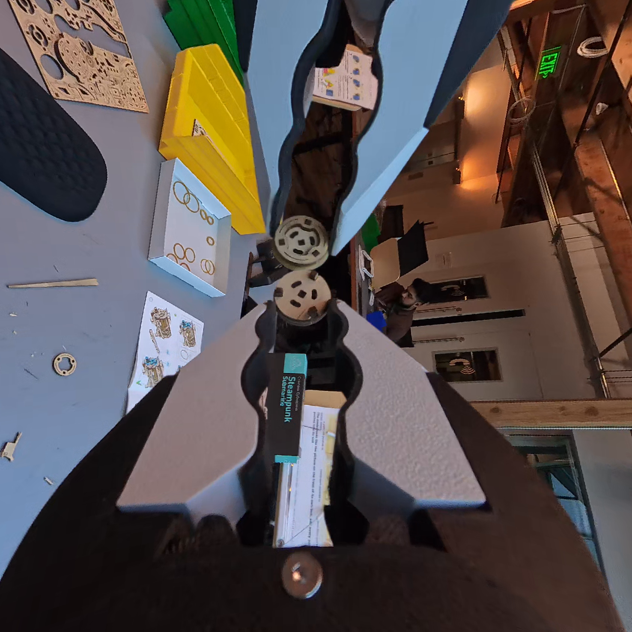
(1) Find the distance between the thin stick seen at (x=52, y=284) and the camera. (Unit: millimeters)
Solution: 393
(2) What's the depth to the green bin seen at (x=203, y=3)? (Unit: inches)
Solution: 25.4
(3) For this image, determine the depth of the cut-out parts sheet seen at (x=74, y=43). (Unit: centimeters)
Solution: 45.9
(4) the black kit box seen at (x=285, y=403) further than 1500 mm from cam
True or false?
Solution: false
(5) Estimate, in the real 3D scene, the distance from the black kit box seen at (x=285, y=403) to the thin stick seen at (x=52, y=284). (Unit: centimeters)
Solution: 38.6
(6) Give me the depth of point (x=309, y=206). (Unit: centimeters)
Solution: 384.4
